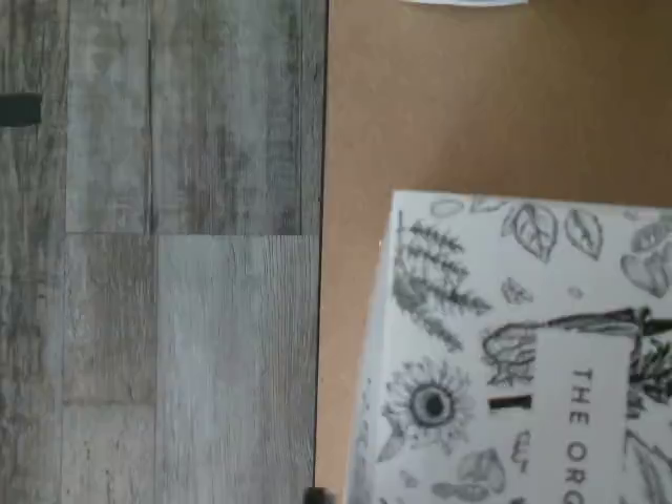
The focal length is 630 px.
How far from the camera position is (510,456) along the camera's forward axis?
0.331 feet

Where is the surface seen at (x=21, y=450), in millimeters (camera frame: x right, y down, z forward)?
(-185, 107, 364)

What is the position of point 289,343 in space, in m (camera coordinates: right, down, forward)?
(-0.032, 0.046, 0.362)

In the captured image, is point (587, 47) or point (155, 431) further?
point (155, 431)

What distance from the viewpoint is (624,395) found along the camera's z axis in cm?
10.0

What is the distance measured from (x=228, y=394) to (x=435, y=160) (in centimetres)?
17.9

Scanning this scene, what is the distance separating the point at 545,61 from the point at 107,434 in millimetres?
302

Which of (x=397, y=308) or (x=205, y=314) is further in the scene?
(x=205, y=314)

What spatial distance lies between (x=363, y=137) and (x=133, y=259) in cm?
16.0

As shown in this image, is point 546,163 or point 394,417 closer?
point 394,417

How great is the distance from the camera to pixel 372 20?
0.288m

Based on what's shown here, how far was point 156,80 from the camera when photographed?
365 mm

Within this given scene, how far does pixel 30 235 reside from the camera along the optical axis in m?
0.366

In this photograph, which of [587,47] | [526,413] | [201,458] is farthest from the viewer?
[201,458]

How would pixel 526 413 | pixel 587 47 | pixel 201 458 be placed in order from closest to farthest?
pixel 526 413 → pixel 587 47 → pixel 201 458

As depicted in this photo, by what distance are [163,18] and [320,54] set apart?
0.304 ft

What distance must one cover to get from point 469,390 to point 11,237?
340mm

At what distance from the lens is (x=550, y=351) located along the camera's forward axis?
0.102 m

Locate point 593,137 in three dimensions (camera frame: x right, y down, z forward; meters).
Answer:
(0.111, -0.056, 0.284)

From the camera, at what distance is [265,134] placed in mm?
364

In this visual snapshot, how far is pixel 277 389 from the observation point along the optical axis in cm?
36.2

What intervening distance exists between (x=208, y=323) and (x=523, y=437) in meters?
0.283

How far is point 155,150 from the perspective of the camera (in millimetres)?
365
